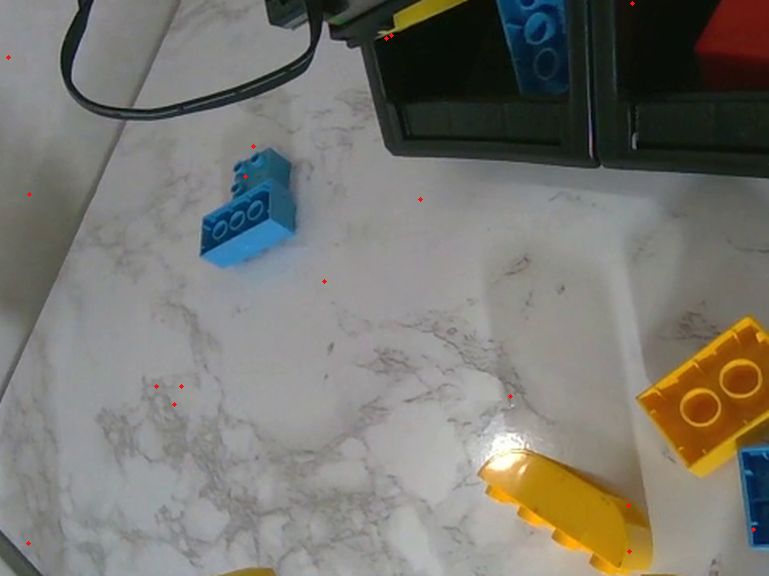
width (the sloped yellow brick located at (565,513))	2.5 cm.
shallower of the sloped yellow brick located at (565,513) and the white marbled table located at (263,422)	The sloped yellow brick.
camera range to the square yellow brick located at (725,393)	21.1 cm.
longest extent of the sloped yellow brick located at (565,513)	6.6 cm.
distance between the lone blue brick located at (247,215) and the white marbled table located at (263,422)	13.3 cm.
